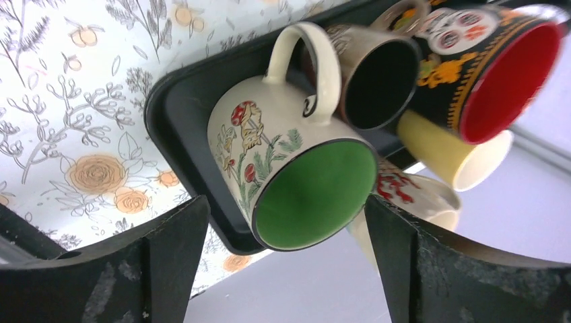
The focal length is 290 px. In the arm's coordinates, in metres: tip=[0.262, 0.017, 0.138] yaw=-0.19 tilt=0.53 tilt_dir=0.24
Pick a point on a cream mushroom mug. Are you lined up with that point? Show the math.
Cream mushroom mug: at (269, 155)
Spot straight below the gripper: (252, 153)
Offset right in the image: about 0.008 m
Offset up in the image: about 0.002 m
Image right, in the arm's axes = (cos(yaw), sin(yaw)) = (cos(-0.19), sin(-0.19)) = (0.982, -0.189)
Image up, in the arm's axes = (-sin(yaw), cos(yaw)) = (0.189, 0.982)
Move = offset right * image right + offset up * image up = 0.008 * (0.982, -0.189) + 0.002 * (0.189, 0.982) = (0.008, 0.000) m
New position = tip + move = (0.262, 0.017) + (0.008, 0.000) = (0.270, 0.017) m
Distance to move = sqrt(0.008^2 + 0.000^2) = 0.008 m
Lined up (within 0.02 m)? 0.008 < 0.02, so yes
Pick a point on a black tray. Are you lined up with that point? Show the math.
Black tray: at (178, 114)
Spot straight below the gripper: (252, 153)
Offset right in the image: about -0.029 m
Offset up in the image: about -0.006 m (measured parallel to the ground, though from here the point appears above the landing spot)
Image right, in the arm's axes = (cos(yaw), sin(yaw)) = (cos(-0.19), sin(-0.19)) = (0.982, -0.189)
Image up, in the arm's axes = (-sin(yaw), cos(yaw)) = (0.189, 0.982)
Move = offset right * image right + offset up * image up = -0.029 * (0.982, -0.189) + (-0.006) * (0.189, 0.982) = (-0.030, 0.000) m
New position = tip + move = (0.262, 0.017) + (-0.030, 0.000) = (0.232, 0.017) m
Distance to move = sqrt((-0.030)^2 + 0.000^2) = 0.030 m
Lined up (within 0.02 m)? 0.030 >= 0.02, so no
